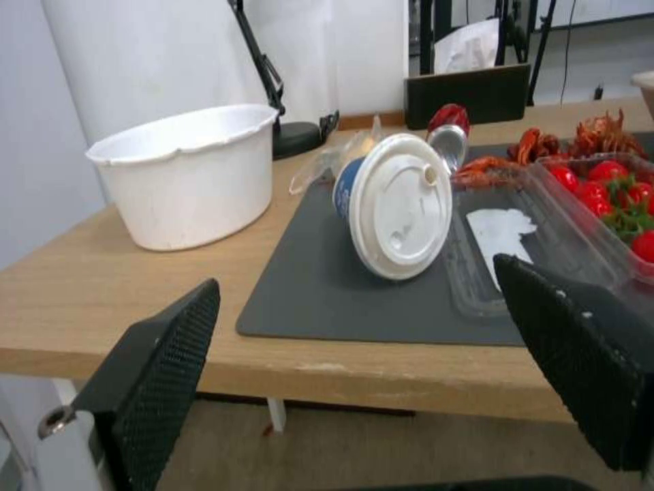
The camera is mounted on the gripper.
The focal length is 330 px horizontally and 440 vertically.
How far back from the lens is point (342, 466)? [centimeters] Reply in plain English.
Answer:
Point (342, 466) appears at a camera distance of 102.6 cm.
Estimate the true distance between point (537, 291) and point (284, 456). [centimeters] Reply in plain English.
Answer:
The real-world distance between point (537, 291) and point (284, 456) is approximately 112.1 cm.
Depth-wise, point (254, 261) or point (325, 290): which comes first? Reply in plain English.
Answer:
Between point (254, 261) and point (325, 290), the one closer to the camera is point (325, 290).
What depth would a depth sensor at the camera report for point (193, 445)? [centimeters] Reply in plain English.
Answer:
The range from the camera to point (193, 445) is 115.1 cm.
What distance separates point (537, 291) from the camera? [centimeters] Reply in plain English.
Answer:
The range from the camera to point (537, 291) is 9.1 cm.
